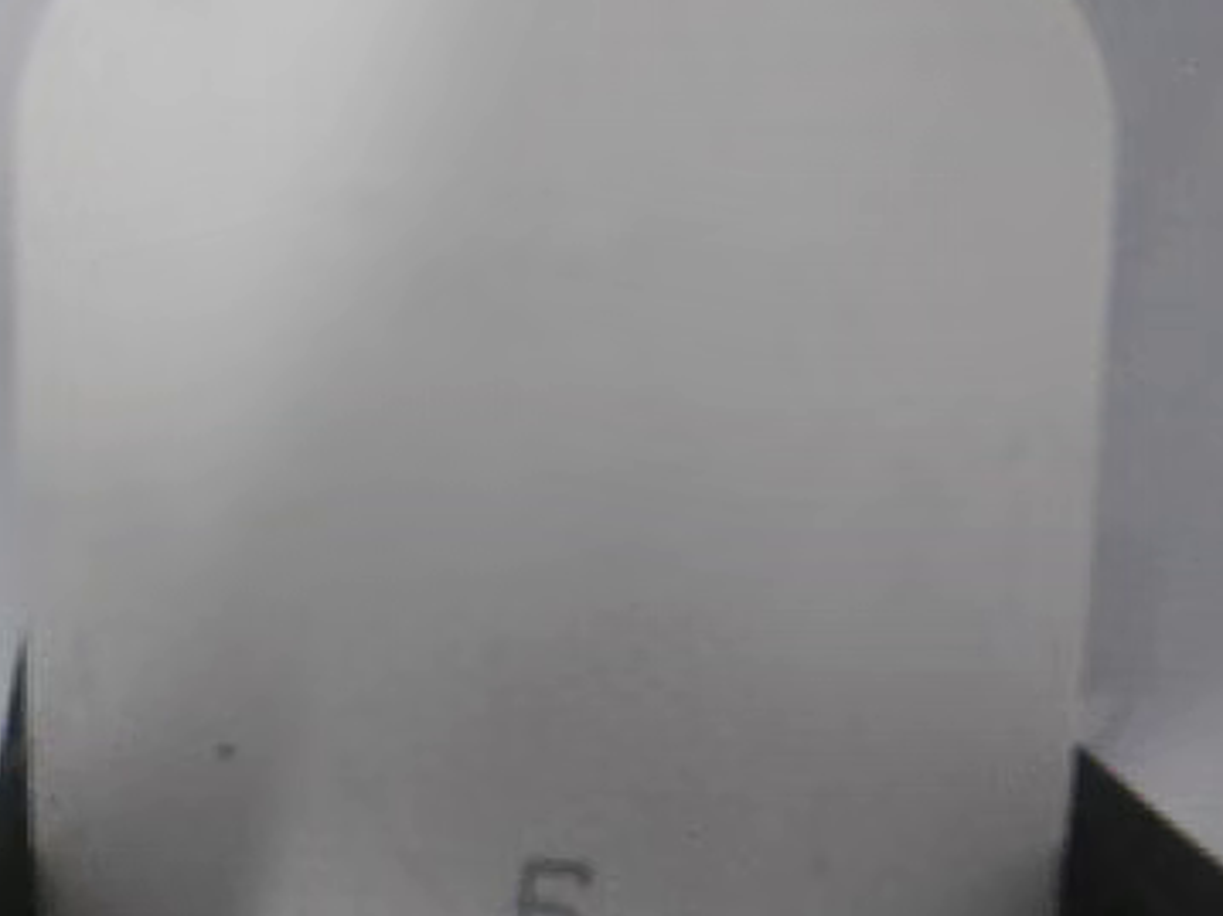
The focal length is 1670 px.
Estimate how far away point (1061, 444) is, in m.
0.097
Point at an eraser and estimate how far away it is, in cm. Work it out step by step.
Position in the image: (546, 583)
Opposite edges: (28, 614), (1085, 614)
Size in the image = 1085 - 28 = 1057 px
Real size ≈ 6.2 cm
Depth = focal length * real size / size in the image = 1670 * 6.2 / 1057 = 9.8 cm
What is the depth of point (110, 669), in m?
0.099
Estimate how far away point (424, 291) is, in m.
0.096
